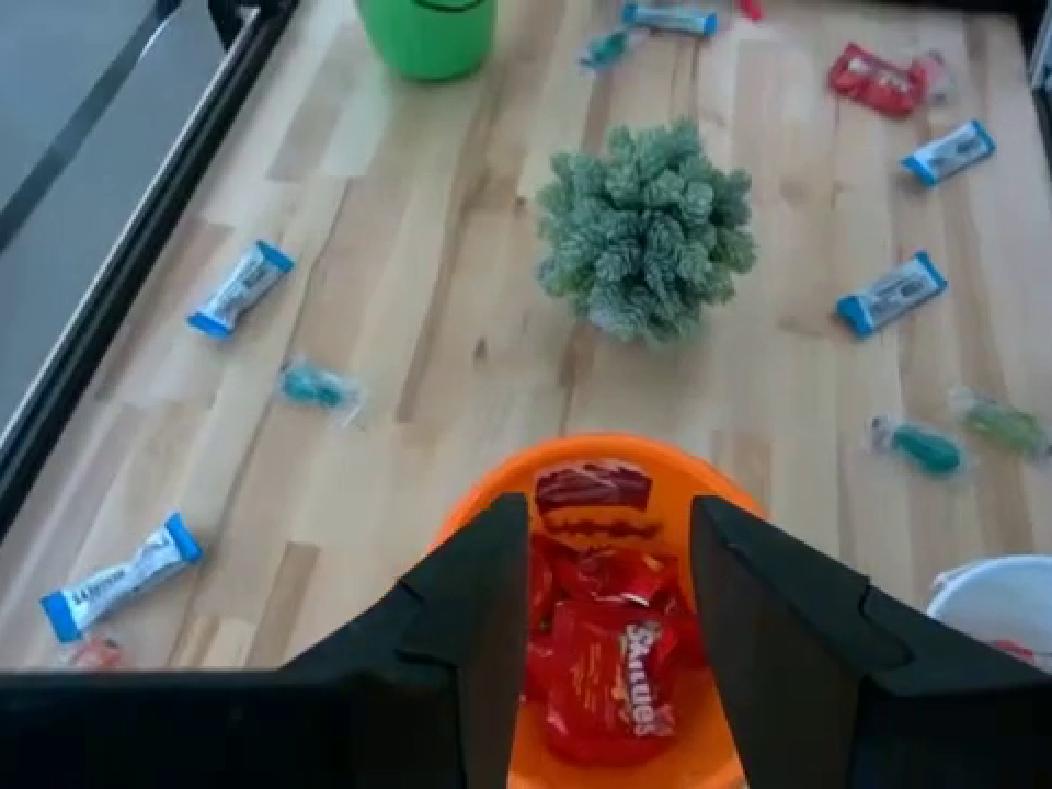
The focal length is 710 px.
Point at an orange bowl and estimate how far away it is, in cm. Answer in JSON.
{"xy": [632, 450], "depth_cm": 34.3}
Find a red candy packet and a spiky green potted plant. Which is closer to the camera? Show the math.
Red candy packet: at (612, 722), depth ≈ 35.2 cm
Spiky green potted plant: at (645, 211), depth ≈ 42.8 cm
Compare the depths: 35.2 < 42.8
Closer to the camera: red candy packet
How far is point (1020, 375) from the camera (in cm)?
51.1
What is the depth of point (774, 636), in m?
0.075
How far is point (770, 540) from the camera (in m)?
0.088
